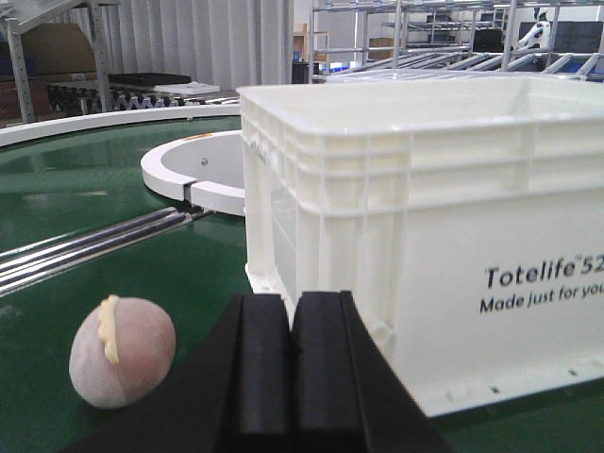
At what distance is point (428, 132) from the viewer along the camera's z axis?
27.8cm

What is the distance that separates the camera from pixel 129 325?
1.165ft

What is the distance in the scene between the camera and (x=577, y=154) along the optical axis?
305 mm

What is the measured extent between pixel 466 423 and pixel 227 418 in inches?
12.87

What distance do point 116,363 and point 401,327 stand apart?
0.203 metres

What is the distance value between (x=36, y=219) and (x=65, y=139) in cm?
69.4

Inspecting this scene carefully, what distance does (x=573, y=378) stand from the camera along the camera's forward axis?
0.380 meters

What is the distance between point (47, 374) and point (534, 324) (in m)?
0.402

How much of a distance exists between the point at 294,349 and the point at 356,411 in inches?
0.82

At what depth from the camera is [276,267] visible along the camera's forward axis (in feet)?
1.675

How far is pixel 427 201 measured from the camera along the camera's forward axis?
0.971 feet

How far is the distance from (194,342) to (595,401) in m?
0.338

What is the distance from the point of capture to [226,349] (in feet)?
0.299

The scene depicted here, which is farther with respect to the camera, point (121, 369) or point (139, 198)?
point (139, 198)

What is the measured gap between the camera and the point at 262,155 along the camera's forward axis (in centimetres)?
40.9

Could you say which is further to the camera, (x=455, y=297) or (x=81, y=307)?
(x=81, y=307)

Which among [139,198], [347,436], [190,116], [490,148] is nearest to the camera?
[347,436]

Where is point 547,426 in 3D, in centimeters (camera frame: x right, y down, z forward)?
(18.9, 16.0, 34.2)

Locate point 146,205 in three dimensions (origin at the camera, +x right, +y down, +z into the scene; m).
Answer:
(-0.249, -0.003, 0.821)

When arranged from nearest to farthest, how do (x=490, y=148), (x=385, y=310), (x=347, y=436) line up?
(x=347, y=436)
(x=490, y=148)
(x=385, y=310)

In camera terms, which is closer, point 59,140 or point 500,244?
point 500,244

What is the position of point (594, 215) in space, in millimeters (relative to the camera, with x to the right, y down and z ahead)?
(217, 6, 333)

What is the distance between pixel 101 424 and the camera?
1.162 ft
